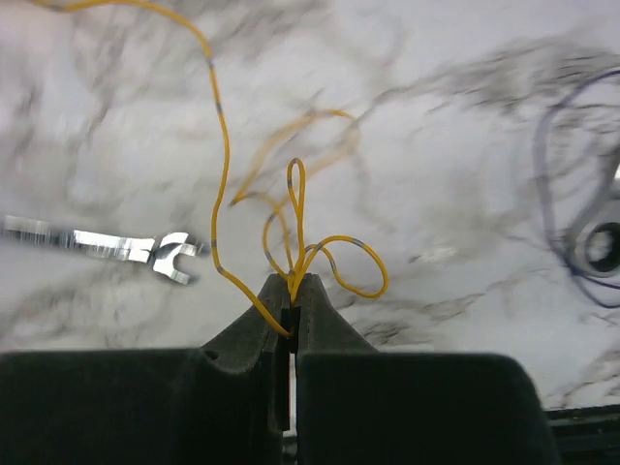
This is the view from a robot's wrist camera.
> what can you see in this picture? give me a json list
["yellow-orange cord", "silver open-ended wrench", "black gripper jaws", "white and grey marble-look surface", "thin dark bluish cord or wire", "grey object with a dark round part"]
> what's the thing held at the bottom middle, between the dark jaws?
it's a thin yellow-orange cord with small dark flecks.
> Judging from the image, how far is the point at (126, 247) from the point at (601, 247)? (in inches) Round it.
11 inches
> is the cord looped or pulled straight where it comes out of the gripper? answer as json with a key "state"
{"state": "looped"}
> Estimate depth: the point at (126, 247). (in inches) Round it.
8 inches
